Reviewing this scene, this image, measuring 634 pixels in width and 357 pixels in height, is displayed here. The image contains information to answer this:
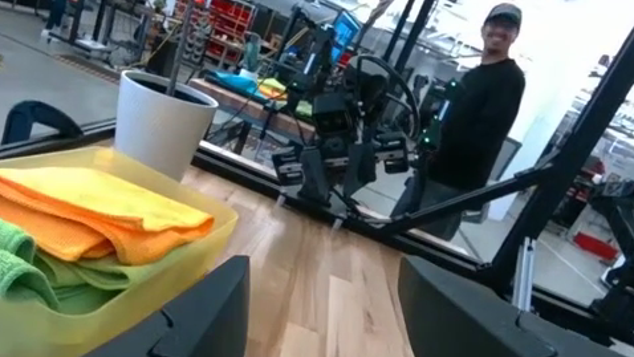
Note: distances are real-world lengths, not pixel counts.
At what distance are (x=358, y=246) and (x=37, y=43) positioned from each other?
505.3 cm

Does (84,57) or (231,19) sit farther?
(84,57)

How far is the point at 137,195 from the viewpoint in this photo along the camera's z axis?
0.39 metres

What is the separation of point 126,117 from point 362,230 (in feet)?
1.43

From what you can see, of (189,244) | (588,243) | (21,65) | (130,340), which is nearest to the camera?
(130,340)

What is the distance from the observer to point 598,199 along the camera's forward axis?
0.88 metres

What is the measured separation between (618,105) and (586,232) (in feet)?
14.56

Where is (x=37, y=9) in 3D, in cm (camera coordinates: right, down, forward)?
(-288.3, -173.8, 433.4)

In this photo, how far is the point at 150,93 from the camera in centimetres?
52.8

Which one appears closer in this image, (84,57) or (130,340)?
(130,340)

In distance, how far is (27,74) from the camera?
146.96 inches

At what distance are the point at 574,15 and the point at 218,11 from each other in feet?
11.06

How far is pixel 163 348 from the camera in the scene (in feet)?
0.19

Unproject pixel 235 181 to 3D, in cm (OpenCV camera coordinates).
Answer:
(-14.9, 0.5, 77.7)

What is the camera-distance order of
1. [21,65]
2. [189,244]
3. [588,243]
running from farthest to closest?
[588,243] > [21,65] > [189,244]

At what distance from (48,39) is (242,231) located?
16.541 ft

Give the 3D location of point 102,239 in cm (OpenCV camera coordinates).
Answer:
(-14.5, 4.1, 28.0)

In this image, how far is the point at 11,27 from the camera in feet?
14.39

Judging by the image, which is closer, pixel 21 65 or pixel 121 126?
pixel 121 126

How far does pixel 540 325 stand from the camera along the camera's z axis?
7.0cm

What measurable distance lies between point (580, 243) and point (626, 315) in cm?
419.9

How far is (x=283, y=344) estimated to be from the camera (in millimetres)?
395

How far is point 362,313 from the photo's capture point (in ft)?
1.67
